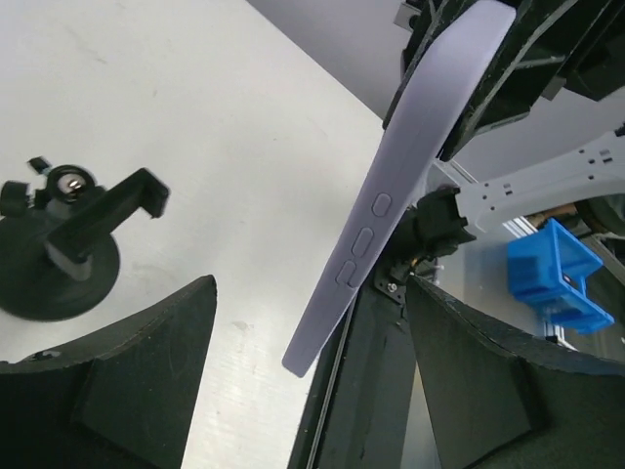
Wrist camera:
Question: Looking at this photo, what's the depth of pixel (351, 193)?
Answer: Looks like 638mm.

Question: Based on this photo, what's the distance between pixel (351, 193) and pixel (360, 88)?
Answer: It comes to 272mm.

Question: Camera distance of pixel (360, 88)?
Answer: The depth is 776mm.

Question: Quick one: depth of pixel (160, 446)?
Answer: Estimated at 97mm.

Question: Can you tell if pixel (347, 35) is closer to the camera than pixel (370, 273)? Yes or no?
Answer: no

